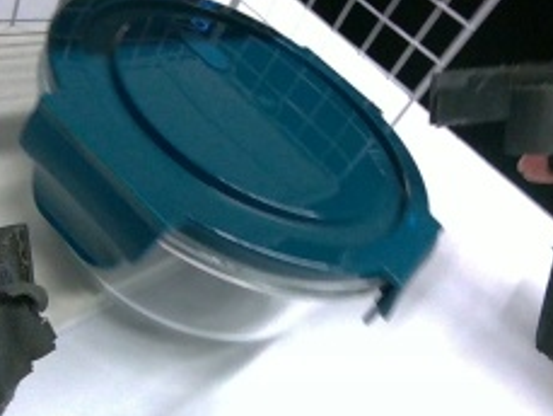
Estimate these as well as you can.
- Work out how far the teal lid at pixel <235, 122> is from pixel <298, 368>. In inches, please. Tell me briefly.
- Approximately 4 in.
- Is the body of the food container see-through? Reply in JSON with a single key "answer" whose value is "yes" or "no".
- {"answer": "yes"}
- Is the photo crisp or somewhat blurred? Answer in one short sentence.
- The photo is somewhat blurred.
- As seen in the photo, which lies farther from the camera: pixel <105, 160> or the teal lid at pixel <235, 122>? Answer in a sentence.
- It would be the teal lid at pixel <235, 122>.
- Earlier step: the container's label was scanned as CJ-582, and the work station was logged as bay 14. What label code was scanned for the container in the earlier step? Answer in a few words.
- CJ-582
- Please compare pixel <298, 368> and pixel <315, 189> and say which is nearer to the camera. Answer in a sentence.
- I'd say pixel <315, 189>.
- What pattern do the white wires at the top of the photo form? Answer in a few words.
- A grid of squares
